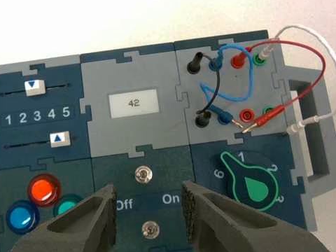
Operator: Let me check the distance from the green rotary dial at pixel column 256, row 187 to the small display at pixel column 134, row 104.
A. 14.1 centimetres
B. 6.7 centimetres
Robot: A
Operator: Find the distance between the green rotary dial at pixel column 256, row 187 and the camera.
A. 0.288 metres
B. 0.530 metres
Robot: A
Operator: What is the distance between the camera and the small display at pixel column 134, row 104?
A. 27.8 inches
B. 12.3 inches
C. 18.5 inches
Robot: B
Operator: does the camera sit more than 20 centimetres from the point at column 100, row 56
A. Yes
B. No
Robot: A
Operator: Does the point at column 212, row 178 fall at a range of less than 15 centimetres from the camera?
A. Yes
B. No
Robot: B
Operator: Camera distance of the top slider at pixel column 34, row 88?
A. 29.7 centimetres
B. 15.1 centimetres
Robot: A
